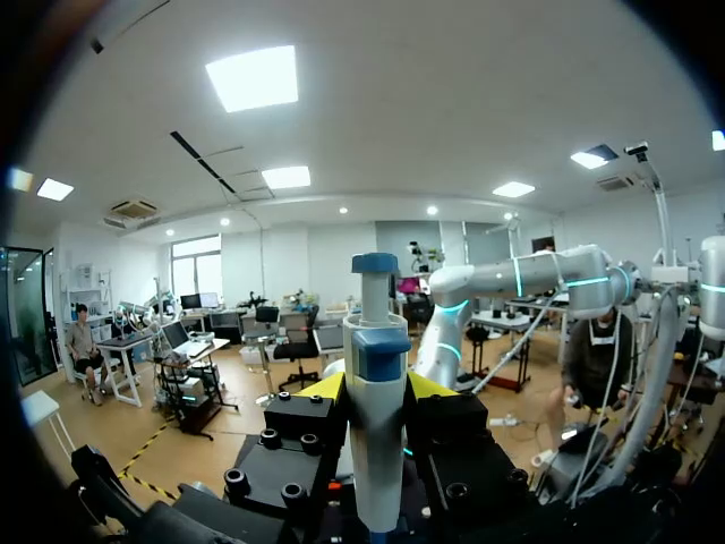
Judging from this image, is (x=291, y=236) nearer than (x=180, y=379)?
No

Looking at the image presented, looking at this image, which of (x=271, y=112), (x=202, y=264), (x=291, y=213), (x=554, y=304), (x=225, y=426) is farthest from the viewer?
(x=202, y=264)

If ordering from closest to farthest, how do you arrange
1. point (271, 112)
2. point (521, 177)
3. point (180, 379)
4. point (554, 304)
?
point (271, 112), point (180, 379), point (554, 304), point (521, 177)

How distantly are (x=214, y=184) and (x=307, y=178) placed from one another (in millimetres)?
1303

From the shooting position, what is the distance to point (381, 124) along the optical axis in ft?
6.21

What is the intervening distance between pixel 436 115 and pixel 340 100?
869mm

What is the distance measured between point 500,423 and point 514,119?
2.74 metres

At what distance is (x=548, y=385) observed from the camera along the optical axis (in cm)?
190.9

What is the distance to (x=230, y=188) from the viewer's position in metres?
2.76

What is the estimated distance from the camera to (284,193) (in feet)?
11.11

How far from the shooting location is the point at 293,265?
16.498 ft

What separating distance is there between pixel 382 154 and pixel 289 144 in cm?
108.3

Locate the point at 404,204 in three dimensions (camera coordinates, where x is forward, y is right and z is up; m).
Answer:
(4.412, 0.588, 1.518)

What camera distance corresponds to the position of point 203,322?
4.15 metres

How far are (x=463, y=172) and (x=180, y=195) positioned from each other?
4.14 metres

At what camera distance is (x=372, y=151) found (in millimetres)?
2449

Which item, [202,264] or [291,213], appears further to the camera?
[202,264]

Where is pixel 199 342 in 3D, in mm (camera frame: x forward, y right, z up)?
(1792, -1648, -557)

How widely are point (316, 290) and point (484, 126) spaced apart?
4429 millimetres

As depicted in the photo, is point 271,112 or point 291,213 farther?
point 291,213

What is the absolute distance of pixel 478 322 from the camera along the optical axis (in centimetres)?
239.7

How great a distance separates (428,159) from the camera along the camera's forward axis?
2.68 meters

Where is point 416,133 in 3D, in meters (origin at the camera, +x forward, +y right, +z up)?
(2.070, 0.426, 1.528)
